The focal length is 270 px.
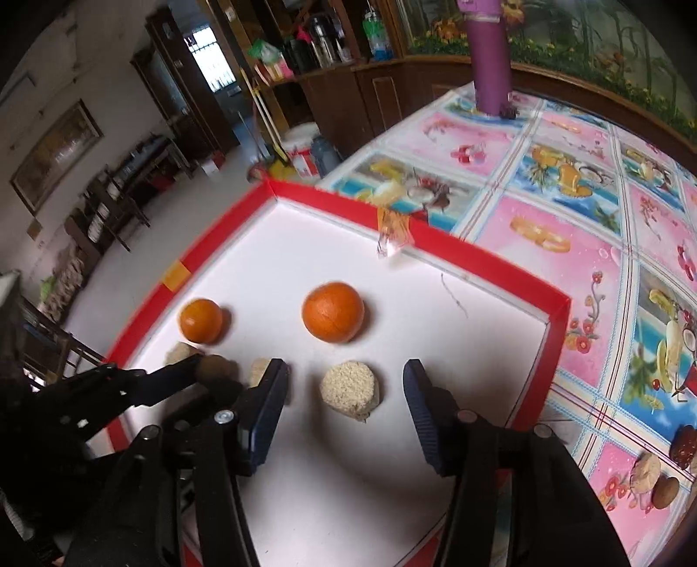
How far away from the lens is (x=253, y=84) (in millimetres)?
1328

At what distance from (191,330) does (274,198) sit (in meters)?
0.145

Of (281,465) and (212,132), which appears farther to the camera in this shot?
(212,132)

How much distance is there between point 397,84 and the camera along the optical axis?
38.49 inches

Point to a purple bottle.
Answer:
(488, 56)

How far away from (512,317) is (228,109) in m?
4.461

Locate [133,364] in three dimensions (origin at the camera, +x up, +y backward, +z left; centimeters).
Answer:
(-6.3, -18.1, 19.1)

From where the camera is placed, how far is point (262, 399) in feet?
0.284

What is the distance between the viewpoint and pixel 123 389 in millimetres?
109

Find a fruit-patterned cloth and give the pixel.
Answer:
(566, 183)

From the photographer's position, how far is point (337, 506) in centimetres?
10.0

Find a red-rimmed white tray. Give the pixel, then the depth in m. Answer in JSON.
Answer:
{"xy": [479, 252], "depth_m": 0.132}

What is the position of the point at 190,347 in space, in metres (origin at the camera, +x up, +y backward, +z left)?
(-0.035, -0.153, 0.101)

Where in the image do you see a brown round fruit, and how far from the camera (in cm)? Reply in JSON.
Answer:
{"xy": [217, 368], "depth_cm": 14.0}

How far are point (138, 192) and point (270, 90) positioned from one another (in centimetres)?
269.0

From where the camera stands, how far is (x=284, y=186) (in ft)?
0.715

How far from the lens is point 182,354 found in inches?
5.84

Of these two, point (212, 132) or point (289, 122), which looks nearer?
point (289, 122)

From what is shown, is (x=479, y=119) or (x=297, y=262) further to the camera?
(x=479, y=119)

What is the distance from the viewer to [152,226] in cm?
231.0

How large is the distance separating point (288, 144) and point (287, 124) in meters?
0.242
